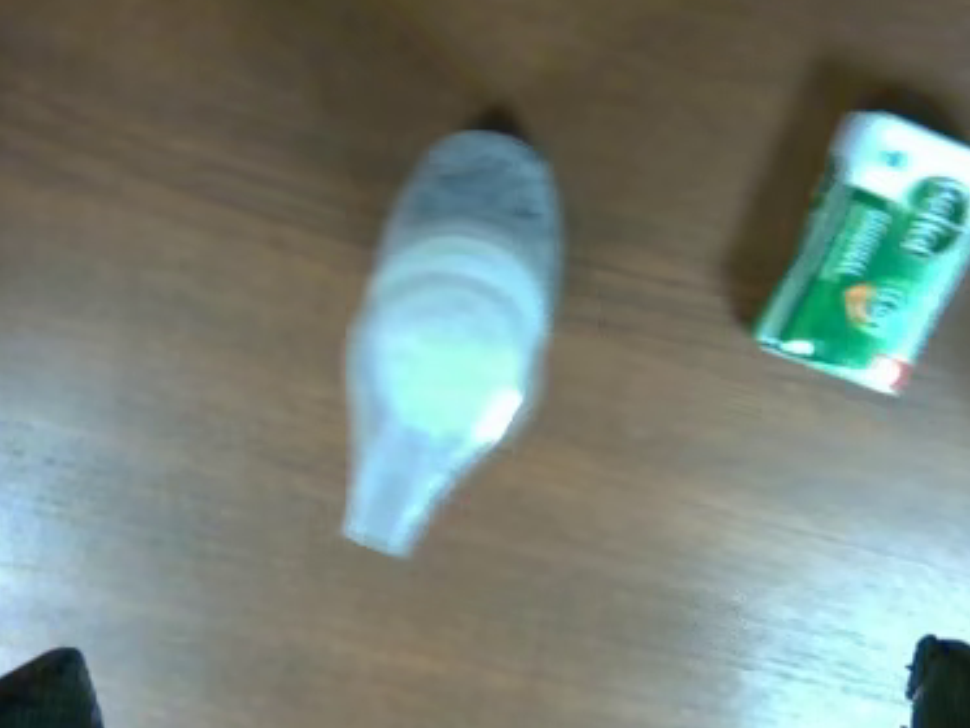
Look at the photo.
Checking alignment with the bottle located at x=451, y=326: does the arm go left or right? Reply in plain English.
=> The side of the gripper that the bottle located at x=451, y=326 is on is the left.
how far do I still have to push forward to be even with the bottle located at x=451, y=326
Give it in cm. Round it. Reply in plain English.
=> Counting only the direction the gripper points, the bottle located at x=451, y=326 is ahead of the jaw tips by 8 cm.
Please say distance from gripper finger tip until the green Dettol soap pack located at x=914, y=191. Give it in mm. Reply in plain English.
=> Right now, the green Dettol soap pack located at x=914, y=191 is 251 mm from the gripper tips.
